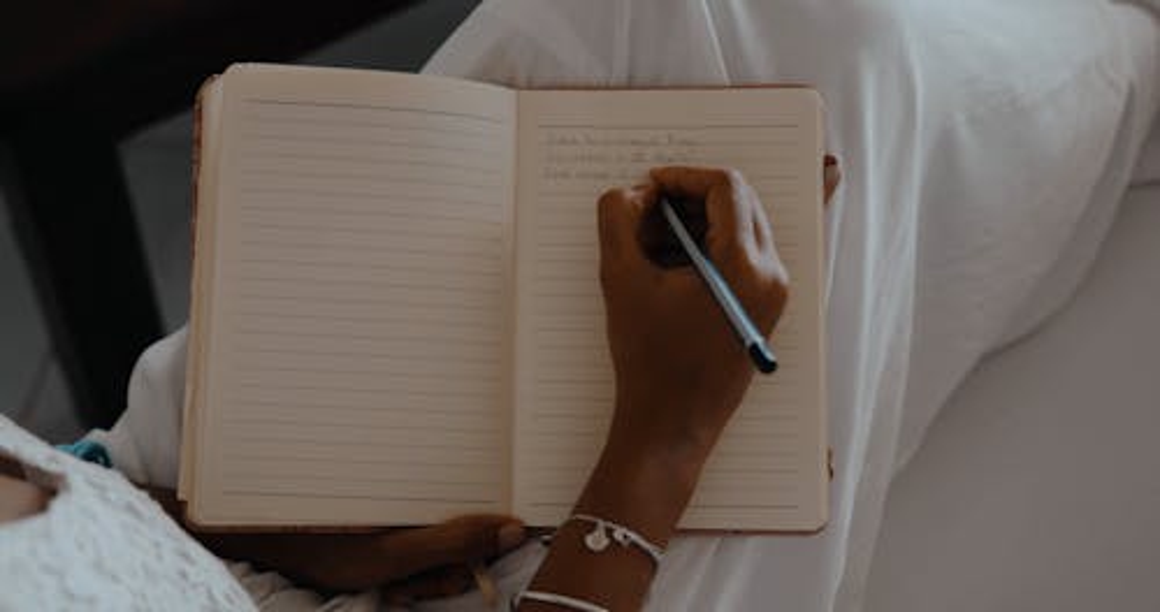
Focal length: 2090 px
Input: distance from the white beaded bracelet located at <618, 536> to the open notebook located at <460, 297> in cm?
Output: 14.1 centimetres
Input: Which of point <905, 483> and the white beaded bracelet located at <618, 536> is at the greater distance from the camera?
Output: point <905, 483>
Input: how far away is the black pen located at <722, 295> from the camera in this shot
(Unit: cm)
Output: 91.8 centimetres
